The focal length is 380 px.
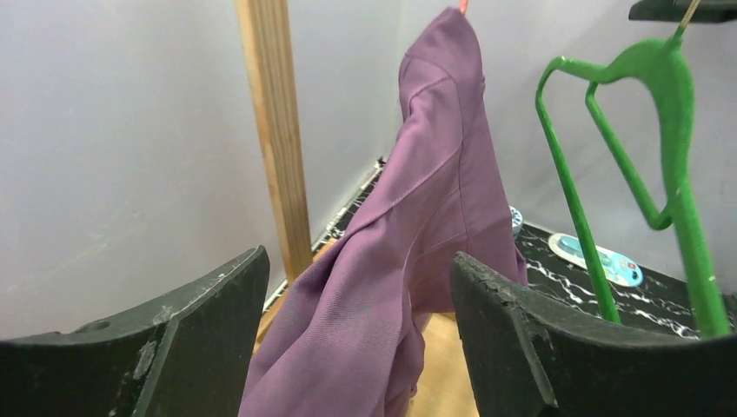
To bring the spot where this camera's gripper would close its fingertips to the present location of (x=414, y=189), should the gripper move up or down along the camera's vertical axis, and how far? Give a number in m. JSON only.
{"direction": "up", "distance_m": 0.030}

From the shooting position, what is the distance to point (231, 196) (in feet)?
1.609

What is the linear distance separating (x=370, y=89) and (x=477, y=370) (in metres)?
0.696

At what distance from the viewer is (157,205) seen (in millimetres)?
394

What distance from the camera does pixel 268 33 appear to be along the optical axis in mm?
314

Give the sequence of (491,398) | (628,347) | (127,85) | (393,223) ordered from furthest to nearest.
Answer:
(127,85) → (393,223) → (491,398) → (628,347)

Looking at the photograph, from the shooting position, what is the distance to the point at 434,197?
238mm

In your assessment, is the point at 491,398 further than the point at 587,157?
No

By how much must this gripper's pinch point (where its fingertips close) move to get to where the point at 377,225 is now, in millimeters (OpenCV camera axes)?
(10, -11, 40)

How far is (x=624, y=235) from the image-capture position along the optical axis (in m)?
0.728

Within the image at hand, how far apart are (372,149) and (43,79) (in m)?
0.652

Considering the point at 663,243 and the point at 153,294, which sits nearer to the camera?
the point at 153,294

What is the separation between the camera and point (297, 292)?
0.619ft

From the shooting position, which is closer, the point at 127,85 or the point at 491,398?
the point at 491,398

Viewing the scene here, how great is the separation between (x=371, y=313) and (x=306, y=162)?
19.22 inches

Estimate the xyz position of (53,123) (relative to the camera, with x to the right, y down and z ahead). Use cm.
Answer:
(-23.7, -6.8, 28.5)

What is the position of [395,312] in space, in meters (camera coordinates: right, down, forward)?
(0.016, 0.049, 0.185)

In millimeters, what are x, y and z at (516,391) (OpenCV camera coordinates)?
(36, 41, 86)

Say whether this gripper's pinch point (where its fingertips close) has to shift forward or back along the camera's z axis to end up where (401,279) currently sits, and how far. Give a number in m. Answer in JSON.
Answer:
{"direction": "forward", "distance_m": 0.062}

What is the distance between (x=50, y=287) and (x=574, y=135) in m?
0.762

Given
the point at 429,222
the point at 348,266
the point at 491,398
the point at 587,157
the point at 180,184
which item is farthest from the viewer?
the point at 587,157

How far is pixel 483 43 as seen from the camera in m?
0.651

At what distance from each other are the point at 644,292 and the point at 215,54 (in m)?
0.785

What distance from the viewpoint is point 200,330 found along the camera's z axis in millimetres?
90

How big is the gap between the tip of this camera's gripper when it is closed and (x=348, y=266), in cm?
2.7

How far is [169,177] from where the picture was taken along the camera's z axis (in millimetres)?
396
